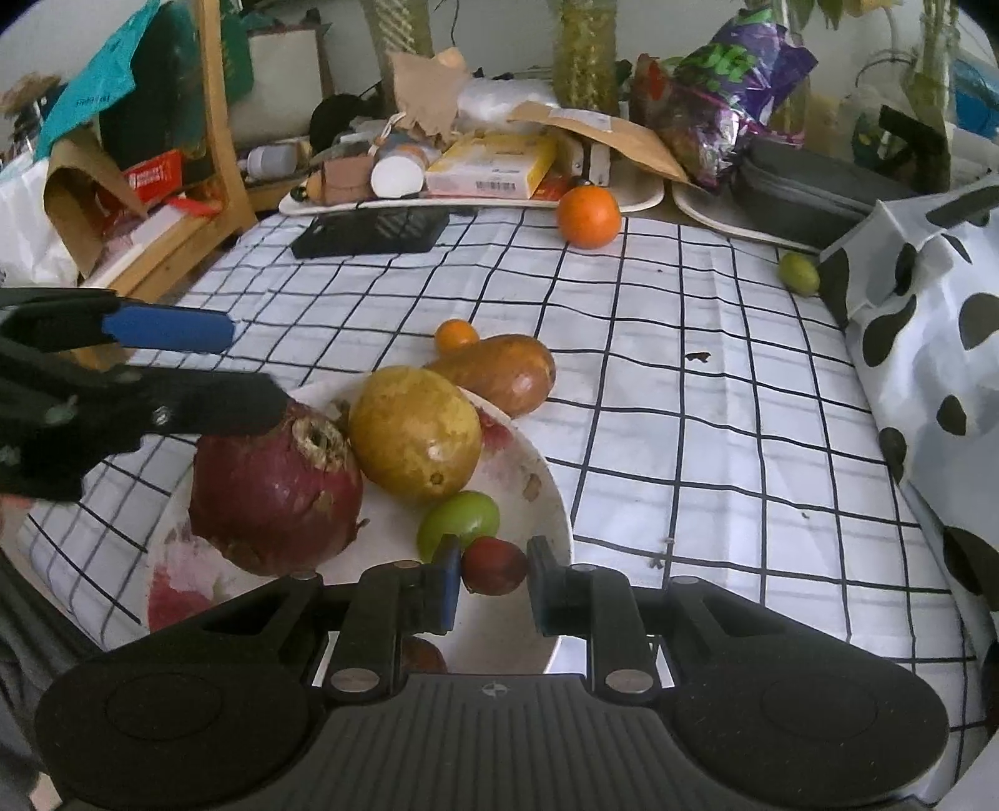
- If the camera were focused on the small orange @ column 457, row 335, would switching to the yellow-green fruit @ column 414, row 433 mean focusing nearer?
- yes
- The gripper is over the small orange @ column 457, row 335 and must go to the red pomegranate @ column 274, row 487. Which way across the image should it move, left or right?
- left
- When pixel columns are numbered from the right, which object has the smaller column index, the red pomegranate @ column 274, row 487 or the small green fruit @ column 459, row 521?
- the small green fruit
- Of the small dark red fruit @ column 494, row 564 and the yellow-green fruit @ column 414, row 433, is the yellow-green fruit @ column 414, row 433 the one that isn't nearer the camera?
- yes
